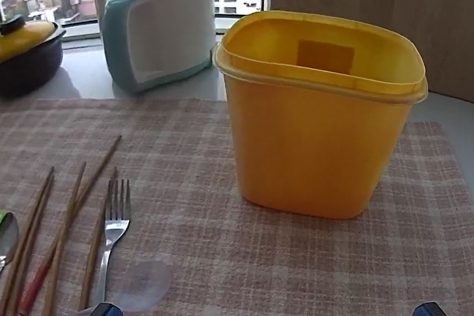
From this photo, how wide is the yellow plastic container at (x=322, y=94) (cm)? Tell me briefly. That'd be about 11.7 centimeters.
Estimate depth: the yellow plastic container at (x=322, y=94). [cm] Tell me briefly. The camera is 19.0 centimeters from the yellow plastic container at (x=322, y=94).
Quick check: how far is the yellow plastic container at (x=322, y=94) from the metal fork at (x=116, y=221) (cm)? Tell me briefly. They're about 20.4 centimeters apart.
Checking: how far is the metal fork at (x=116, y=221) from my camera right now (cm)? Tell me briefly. It's about 27.9 centimeters away.
